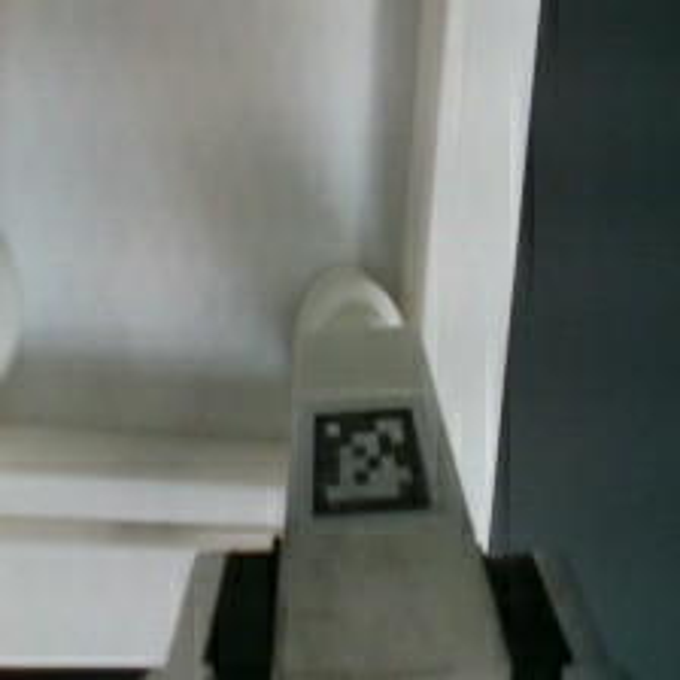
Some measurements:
Q: Say the depth of pixel (x=259, y=144).
Options: 7.2 centimetres | 15.0 centimetres
A: 15.0 centimetres
Q: So is pixel (x=511, y=253) further from the camera than 30 centimetres, would you say?
Options: No | Yes
A: No
Q: Checking: how far is pixel (x=523, y=135) from my camera right now?
Options: 13.8 centimetres | 8.7 centimetres
A: 13.8 centimetres
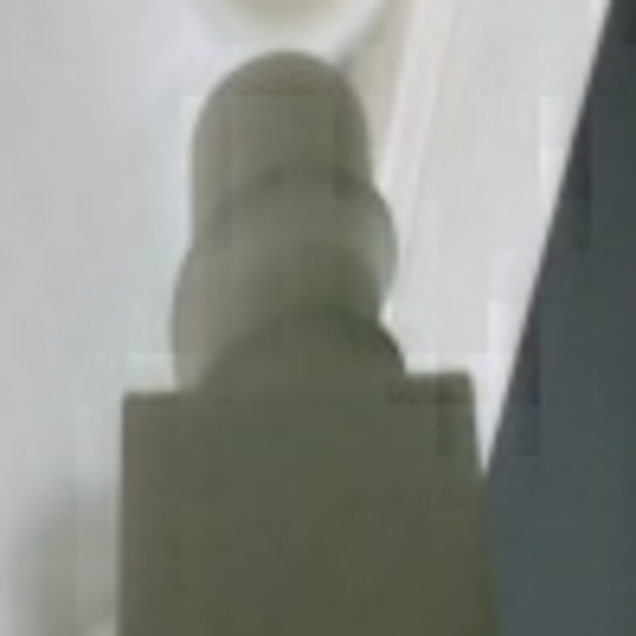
Q: Say the depth of pixel (x=568, y=472).
Options: 105.1 centimetres | 21.0 centimetres | 35.9 centimetres | 61.4 centimetres
A: 21.0 centimetres
Q: So is pixel (x=369, y=587) further from the camera than 18 centimetres, would you say?
Options: No | Yes
A: No
Q: Checking: how far is pixel (x=452, y=401) from my camera right now?
Options: 2.5 centimetres | 8.4 centimetres | 4.6 centimetres
A: 8.4 centimetres
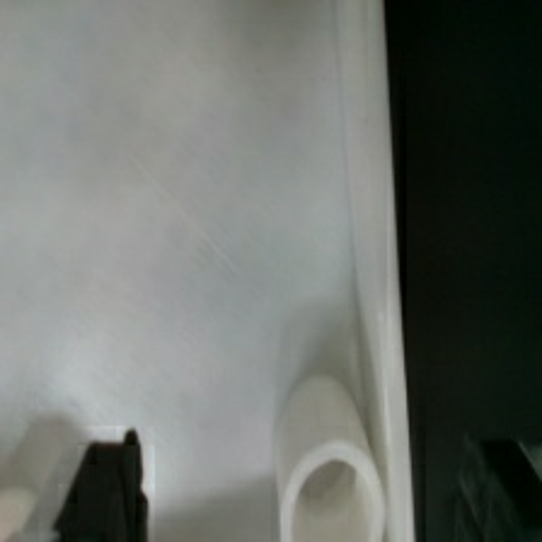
Q: Say the depth of pixel (x=427, y=117).
Options: 6.5 centimetres | 3.3 centimetres | 1.6 centimetres | 13.1 centimetres
A: 13.1 centimetres
Q: So is pixel (x=446, y=146) further from the camera than 20 centimetres, would you say?
Options: No | Yes
A: No
Q: Checking: how far is pixel (x=100, y=131) from my camera right now?
Options: 12.4 centimetres | 19.0 centimetres | 29.1 centimetres
A: 12.4 centimetres
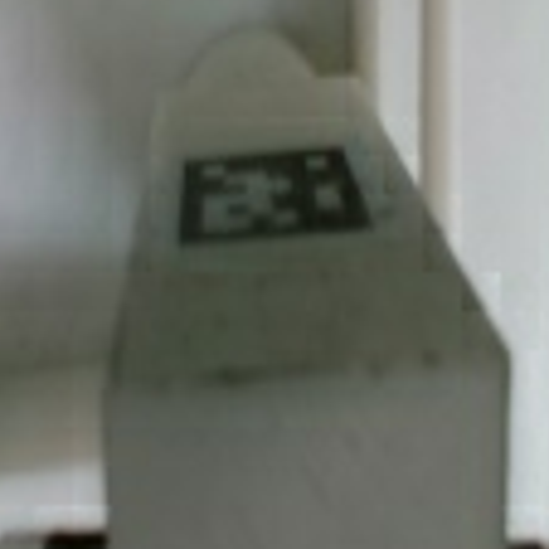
Q: Say the depth of pixel (x=517, y=157).
Options: 21.5 centimetres | 69.5 centimetres | 12.0 centimetres | 38.7 centimetres
A: 12.0 centimetres
Q: So is pixel (x=51, y=425) further from the camera than 6 centimetres, would you say?
Options: Yes | No
A: Yes
Q: Checking: how far is pixel (x=65, y=298) from my camera right now?
Options: 3.1 centimetres | 30.2 centimetres | 6.7 centimetres | 14.2 centimetres
A: 14.2 centimetres
